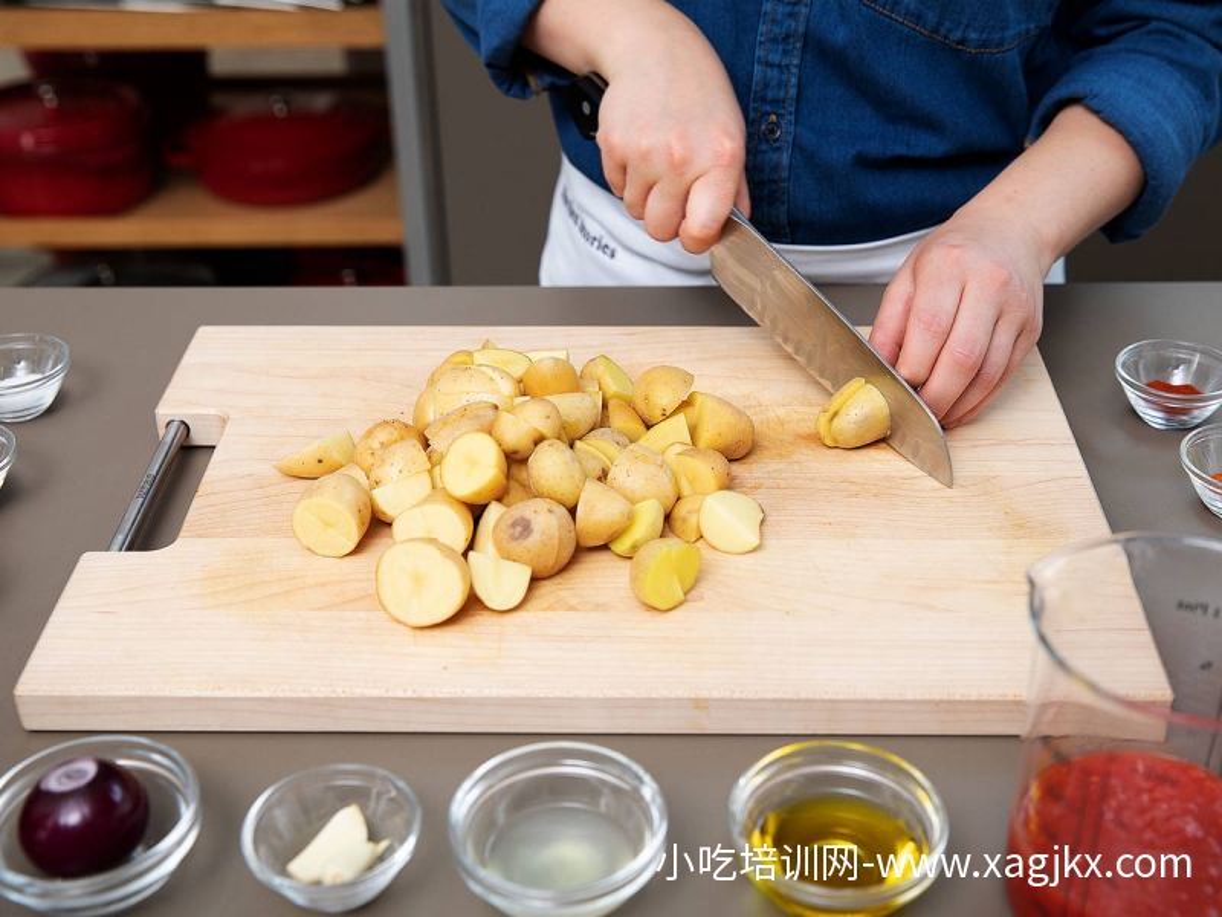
Measured end to end, the pot lid near (x=289, y=130) is approximately 0.7 ft.
From one end to the other, the red cooking pot near (x=287, y=149) is roughly 0.8 ft.
The denim shirt cuff near (x=1141, y=124) has a width of 0.4 ft.
The estimate for the length of the pile of cut potato near (x=532, y=483) is 0.9 ft.
Between the red cooking pot near (x=287, y=149) and the denim shirt cuff near (x=1141, y=124), the one that comes first in depth is the denim shirt cuff.
